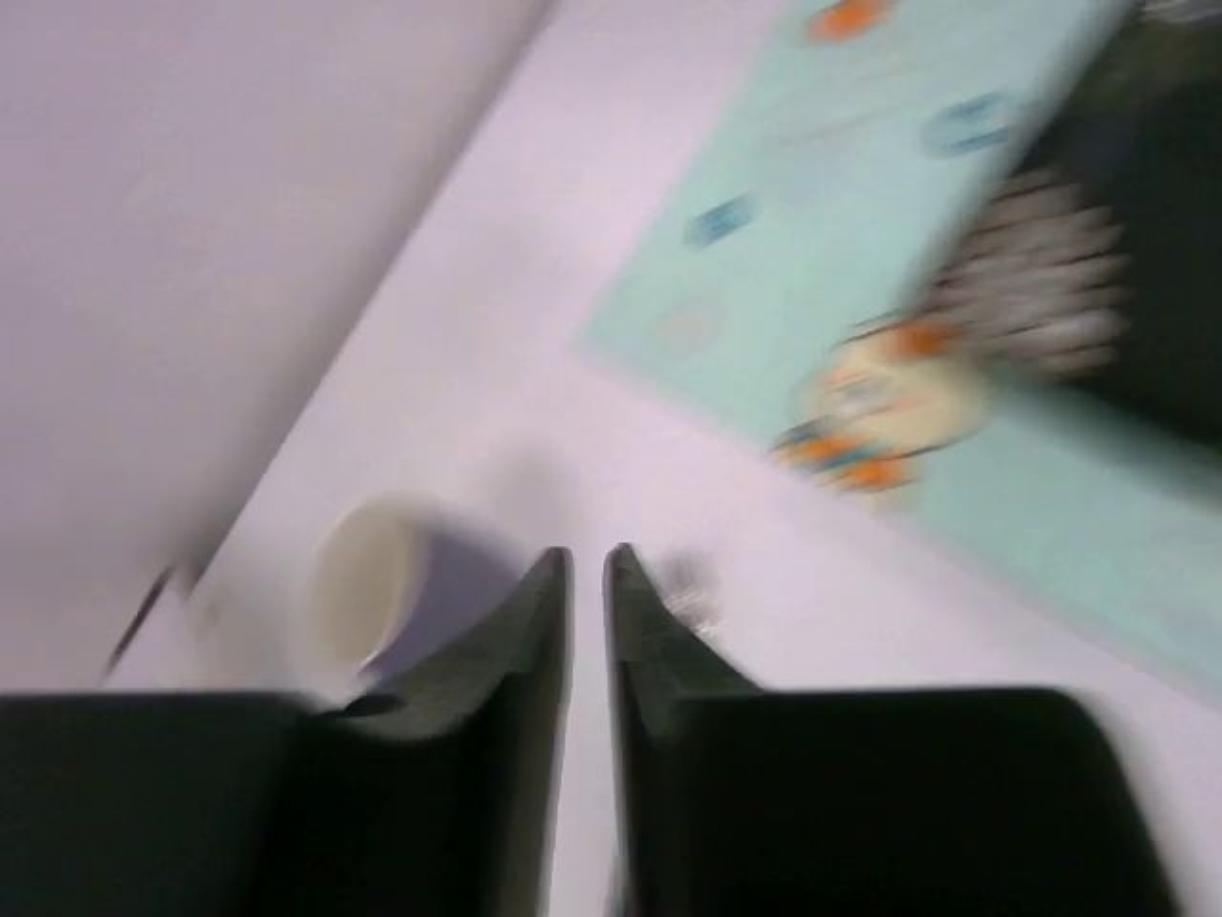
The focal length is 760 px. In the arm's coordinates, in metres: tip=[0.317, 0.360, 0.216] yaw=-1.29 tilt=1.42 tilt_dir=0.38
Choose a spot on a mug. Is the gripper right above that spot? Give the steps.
Mug: pixel (373, 583)
Spot straight below the gripper: (886, 715)
Error right in the image ~ -0.197 m
Error up in the image ~ 0.069 m
Image right, in the arm's axes = (cos(yaw), sin(yaw)) = (cos(-1.29), sin(-1.29)) = (0.277, -0.961)
Image up, in the arm's axes = (-sin(yaw), cos(yaw)) = (0.961, 0.277)
Move = error right * image right + error up * image up = -0.197 * (0.277, -0.961) + 0.069 * (0.961, 0.277) = (0.012, 0.208) m
Goal = tip + move = (0.317, 0.360) + (0.012, 0.208) = (0.329, 0.568) m
Distance to move = sqrt(0.012**2 + 0.208**2) = 0.208 m
Lined up (within 0.02 m)? 0.208 >= 0.02, so no
